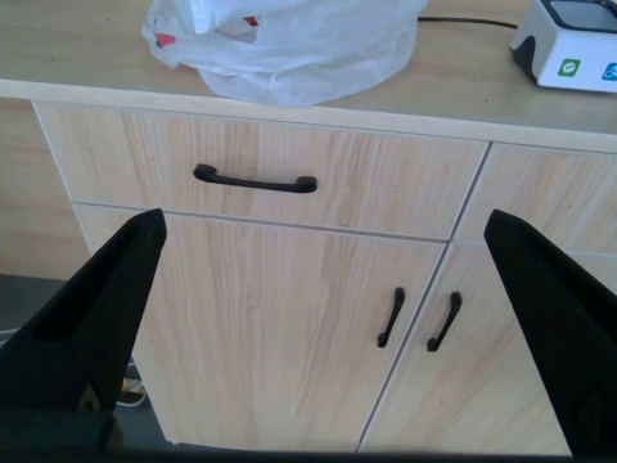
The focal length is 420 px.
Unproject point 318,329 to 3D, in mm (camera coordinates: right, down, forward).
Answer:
(16, 149, 642)

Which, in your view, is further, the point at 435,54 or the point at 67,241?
the point at 67,241

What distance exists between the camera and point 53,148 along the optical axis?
45.5cm

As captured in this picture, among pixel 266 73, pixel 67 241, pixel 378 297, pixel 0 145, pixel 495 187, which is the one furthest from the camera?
pixel 67 241

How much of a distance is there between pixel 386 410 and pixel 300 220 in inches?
19.50

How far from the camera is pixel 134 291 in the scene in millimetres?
105

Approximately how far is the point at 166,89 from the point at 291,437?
2.603 ft

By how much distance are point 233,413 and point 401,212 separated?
0.61m

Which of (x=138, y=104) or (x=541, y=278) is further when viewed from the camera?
(x=138, y=104)

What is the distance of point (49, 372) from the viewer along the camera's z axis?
7.3 cm

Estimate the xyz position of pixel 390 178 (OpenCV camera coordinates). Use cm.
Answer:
(8.6, -5.5, 44.8)

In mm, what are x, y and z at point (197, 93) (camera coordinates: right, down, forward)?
(-104, -130, 403)

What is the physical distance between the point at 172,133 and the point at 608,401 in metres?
0.42

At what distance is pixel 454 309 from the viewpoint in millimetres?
562

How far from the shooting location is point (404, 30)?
43.2 centimetres

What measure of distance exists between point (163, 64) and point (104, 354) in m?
0.42

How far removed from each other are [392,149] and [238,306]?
1.078ft

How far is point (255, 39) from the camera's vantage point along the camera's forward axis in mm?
356

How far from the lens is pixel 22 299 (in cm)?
132.7

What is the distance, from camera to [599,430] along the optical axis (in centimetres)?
8.1

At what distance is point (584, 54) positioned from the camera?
44.2 centimetres

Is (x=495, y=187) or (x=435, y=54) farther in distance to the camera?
(x=435, y=54)

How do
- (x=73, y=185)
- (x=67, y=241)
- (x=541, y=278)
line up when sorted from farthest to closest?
(x=67, y=241), (x=73, y=185), (x=541, y=278)
